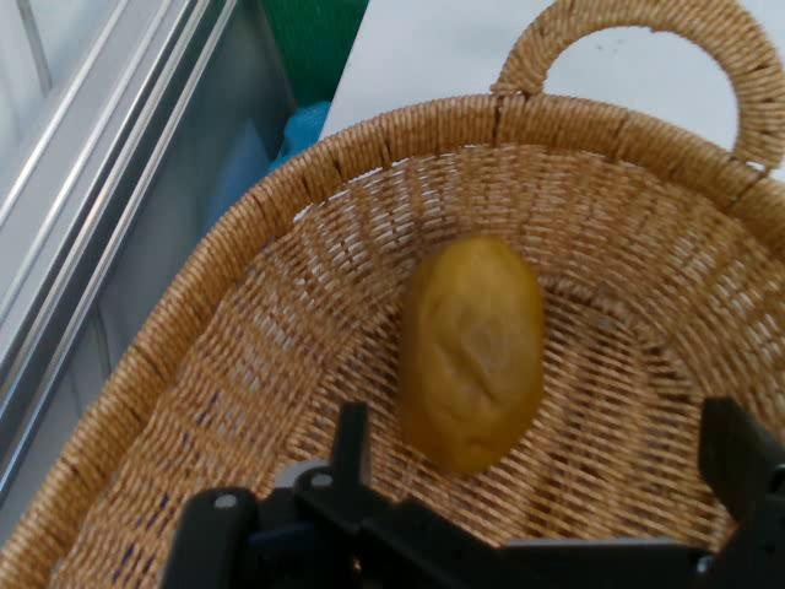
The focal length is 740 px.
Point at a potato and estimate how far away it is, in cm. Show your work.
Location: (471, 351)
Edges: (468, 476), (474, 236)
Size in pixels = √((474 − 468)² + (476 − 236)²) = 240 px
Real size ≈ 9.0 cm
Depth = focal length × real size ÷ size in pixels = 740 × 9.0 ÷ 240 = 27.8 cm
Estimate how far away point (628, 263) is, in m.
0.323
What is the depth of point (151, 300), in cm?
61.4
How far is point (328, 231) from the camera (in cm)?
31.5
